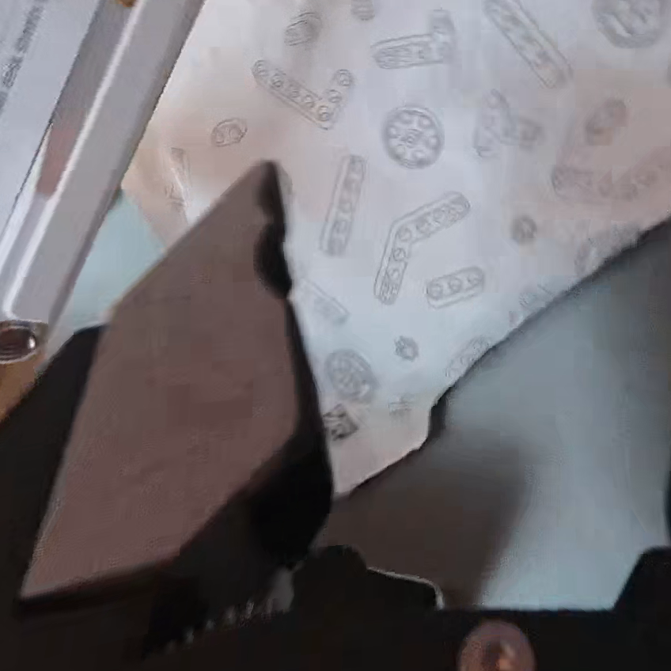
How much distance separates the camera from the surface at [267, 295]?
0.100m

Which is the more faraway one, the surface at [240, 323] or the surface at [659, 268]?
The surface at [659, 268]

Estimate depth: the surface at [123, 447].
0.083m

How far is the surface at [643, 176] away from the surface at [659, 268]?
0.027m

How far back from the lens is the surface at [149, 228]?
0.265m

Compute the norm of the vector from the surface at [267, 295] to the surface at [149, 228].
0.179m

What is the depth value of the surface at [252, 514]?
0.075m

